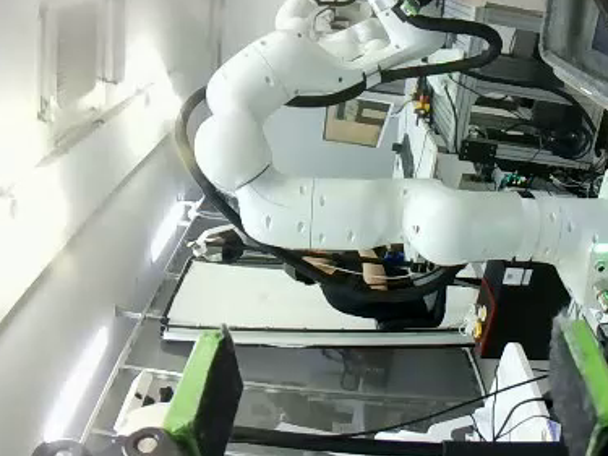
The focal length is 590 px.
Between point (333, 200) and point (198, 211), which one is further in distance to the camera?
point (198, 211)

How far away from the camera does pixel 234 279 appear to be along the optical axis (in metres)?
4.113

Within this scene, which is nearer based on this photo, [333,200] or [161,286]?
[333,200]

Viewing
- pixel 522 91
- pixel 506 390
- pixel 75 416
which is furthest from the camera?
pixel 75 416

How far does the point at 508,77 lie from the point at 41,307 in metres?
2.452

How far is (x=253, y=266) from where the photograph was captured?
419.1cm

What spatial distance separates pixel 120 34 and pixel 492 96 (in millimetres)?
2227

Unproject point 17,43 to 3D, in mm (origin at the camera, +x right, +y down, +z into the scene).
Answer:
(-1272, -770, 2266)

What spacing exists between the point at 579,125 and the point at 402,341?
6.339ft

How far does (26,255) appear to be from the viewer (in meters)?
2.575

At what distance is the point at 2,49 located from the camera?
85.31 inches

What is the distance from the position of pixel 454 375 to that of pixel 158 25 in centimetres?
310.0

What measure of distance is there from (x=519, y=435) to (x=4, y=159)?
225.3 cm

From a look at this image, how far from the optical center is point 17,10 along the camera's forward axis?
2.215m

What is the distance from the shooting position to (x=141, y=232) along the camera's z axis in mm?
4119

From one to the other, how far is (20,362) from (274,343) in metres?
1.631

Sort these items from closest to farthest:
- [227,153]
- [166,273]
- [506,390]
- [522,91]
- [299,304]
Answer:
[227,153]
[506,390]
[522,91]
[299,304]
[166,273]

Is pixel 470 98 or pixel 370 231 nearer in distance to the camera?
pixel 370 231

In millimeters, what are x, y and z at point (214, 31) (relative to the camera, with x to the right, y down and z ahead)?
(-871, -1823, 5277)

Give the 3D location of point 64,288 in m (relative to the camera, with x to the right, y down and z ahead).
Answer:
(-1.313, 0.337, 3.022)

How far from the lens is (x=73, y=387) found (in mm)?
3128

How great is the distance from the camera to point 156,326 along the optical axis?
12.565ft

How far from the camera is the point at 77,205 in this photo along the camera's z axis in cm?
305.1
